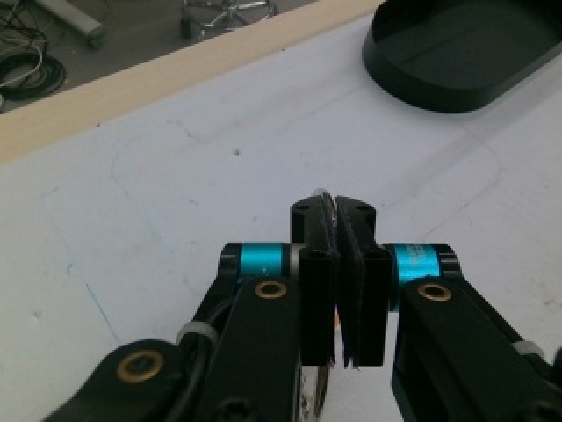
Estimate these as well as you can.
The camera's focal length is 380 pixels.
Between the surface at (187, 116) and the surface at (69, 29), the one more in the foreground is the surface at (187, 116).
Relative to the camera, the surface at (510, 206) sits at a depth of 30.6 cm.
From the look of it, the surface at (18, 299) is 24.7 cm from the camera.
A straight line from the surface at (510, 206) to the surface at (18, 299) would be 36.6 cm long.
Of the surface at (139, 164) and the surface at (308, 25), the one nearer the lens is the surface at (139, 164).
The Euclidean distance from the surface at (69, 29) to the surface at (139, 164) measures 144.4 cm.
